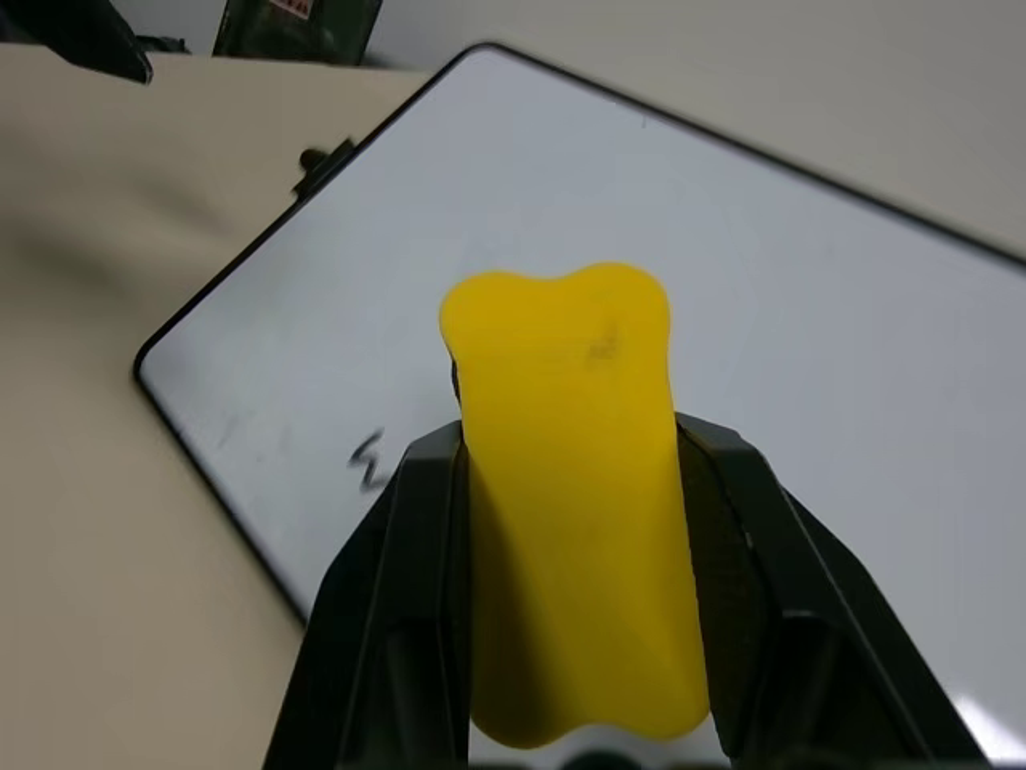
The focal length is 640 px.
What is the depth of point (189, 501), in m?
0.184
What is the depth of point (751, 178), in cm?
20.6
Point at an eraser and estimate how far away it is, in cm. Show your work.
Position in the image: (574, 498)
Opposite edges: (552, 278), (593, 722)
Apparent size = √((593 − 552)² + (722 − 278)²) = 446 px
Real size ≈ 6.4 cm
Distance from the camera = focal length × real size / apparent size = 640 × 6.4 / 446 = 9.2 cm
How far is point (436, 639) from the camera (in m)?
0.061
